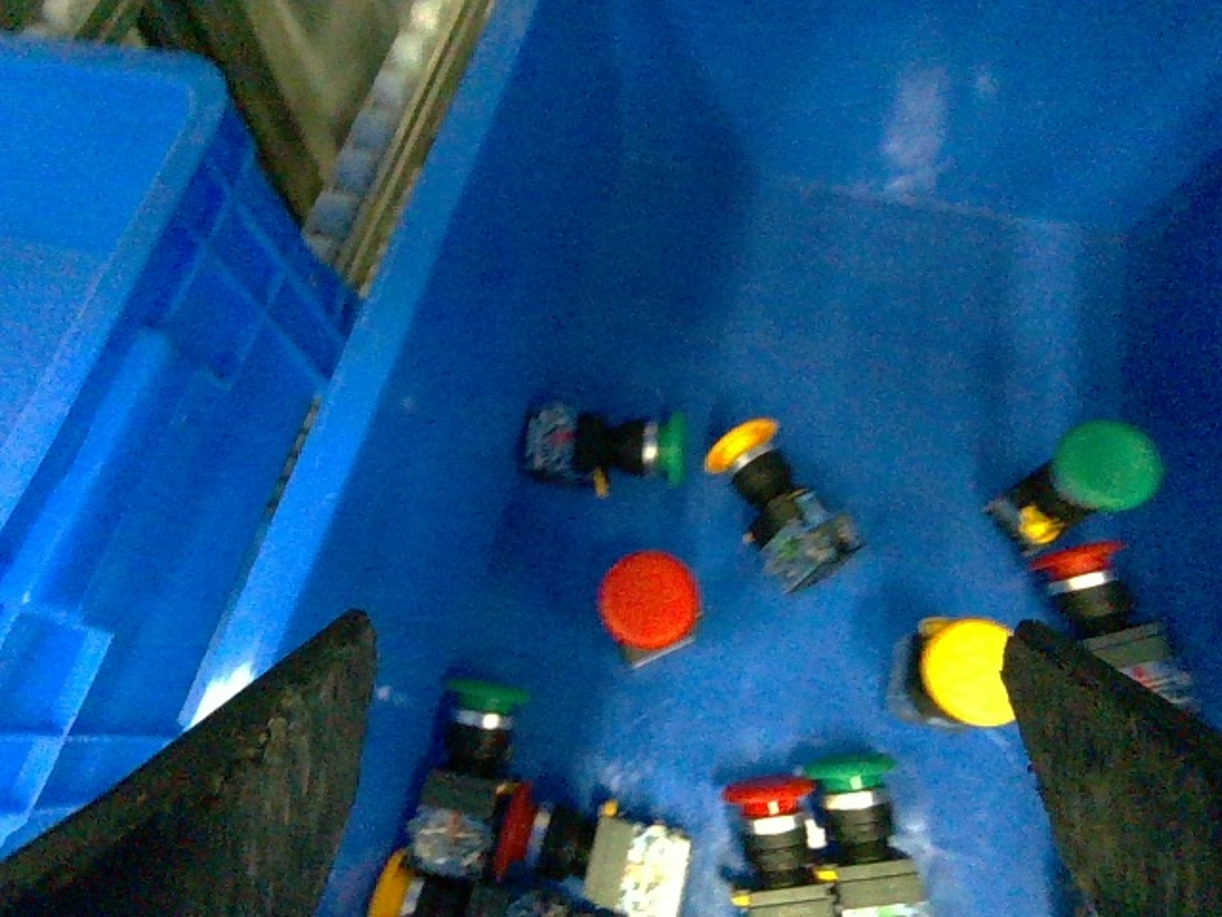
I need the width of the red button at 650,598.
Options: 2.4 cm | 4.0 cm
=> 4.0 cm
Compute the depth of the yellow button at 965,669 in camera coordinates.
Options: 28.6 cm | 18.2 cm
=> 28.6 cm
